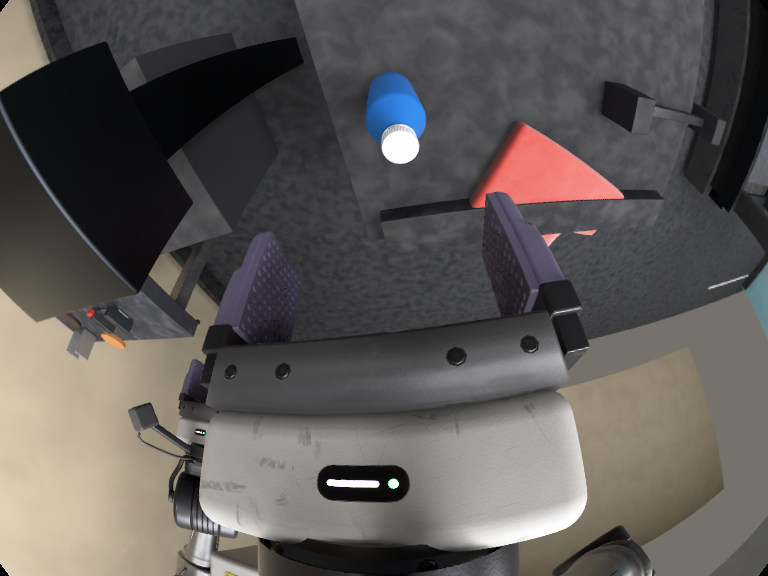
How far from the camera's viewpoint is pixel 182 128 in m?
0.253

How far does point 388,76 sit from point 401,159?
0.193 m

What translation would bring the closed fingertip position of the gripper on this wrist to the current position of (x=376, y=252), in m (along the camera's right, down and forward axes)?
(-0.037, -0.158, 1.305)

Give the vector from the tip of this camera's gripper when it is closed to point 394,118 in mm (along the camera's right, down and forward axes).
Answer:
(11, -136, 103)

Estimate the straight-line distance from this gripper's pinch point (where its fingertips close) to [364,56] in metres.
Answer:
0.377

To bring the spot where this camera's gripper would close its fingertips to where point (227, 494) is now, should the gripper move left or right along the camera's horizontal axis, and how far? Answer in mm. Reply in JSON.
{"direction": "left", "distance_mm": 36}

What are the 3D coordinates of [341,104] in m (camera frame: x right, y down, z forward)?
(-0.068, -0.293, 0.386)

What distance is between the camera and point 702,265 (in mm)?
1474

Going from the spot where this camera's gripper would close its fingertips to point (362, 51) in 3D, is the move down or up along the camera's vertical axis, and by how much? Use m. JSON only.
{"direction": "up", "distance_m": 0.326}

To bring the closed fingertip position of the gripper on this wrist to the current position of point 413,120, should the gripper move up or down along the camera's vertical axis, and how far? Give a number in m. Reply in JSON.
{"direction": "up", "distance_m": 0.139}

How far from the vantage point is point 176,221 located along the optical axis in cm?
10.6

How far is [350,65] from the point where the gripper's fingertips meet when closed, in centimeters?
37.7

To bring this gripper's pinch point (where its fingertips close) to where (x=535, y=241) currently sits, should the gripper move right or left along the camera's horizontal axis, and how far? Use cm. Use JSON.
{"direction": "right", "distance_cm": 5.2}

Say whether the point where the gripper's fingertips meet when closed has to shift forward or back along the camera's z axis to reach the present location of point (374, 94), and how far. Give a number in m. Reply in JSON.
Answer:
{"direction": "forward", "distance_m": 0.139}

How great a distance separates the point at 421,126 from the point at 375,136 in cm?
4.8

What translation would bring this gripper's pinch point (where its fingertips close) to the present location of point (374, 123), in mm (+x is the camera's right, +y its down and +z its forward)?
(-8, -141, 121)

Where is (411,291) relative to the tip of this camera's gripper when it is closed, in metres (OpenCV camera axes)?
(0.165, 0.042, 1.565)

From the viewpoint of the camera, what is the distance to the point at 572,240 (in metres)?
1.352

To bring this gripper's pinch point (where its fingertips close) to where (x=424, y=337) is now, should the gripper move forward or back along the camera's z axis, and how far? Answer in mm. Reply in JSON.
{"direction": "back", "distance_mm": 63}
